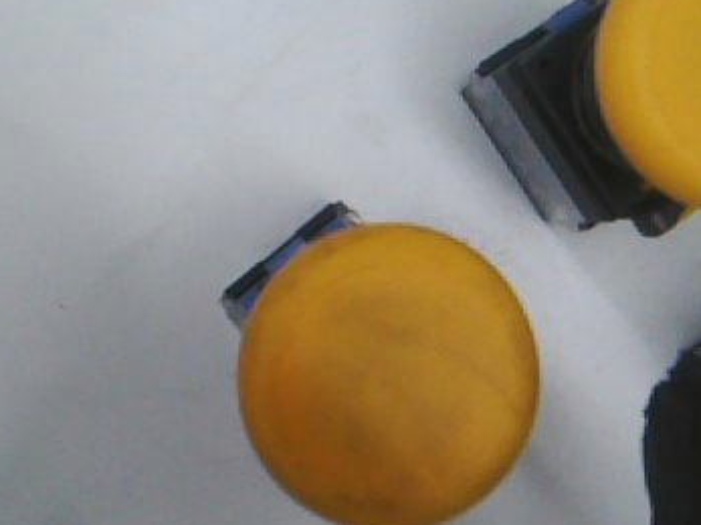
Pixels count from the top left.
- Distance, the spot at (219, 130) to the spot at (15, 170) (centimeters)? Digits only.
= 4.0
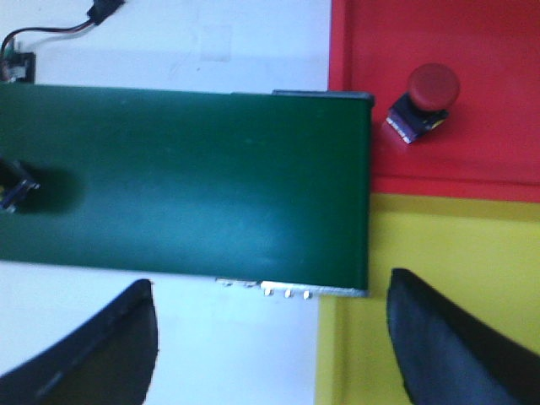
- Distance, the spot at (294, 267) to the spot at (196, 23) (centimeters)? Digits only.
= 27.8
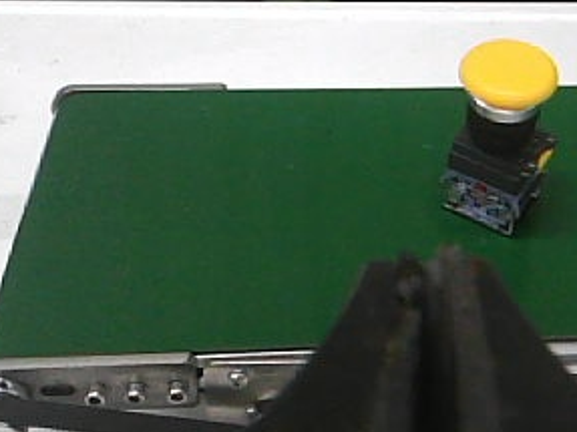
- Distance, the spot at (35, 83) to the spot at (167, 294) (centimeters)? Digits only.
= 24.6
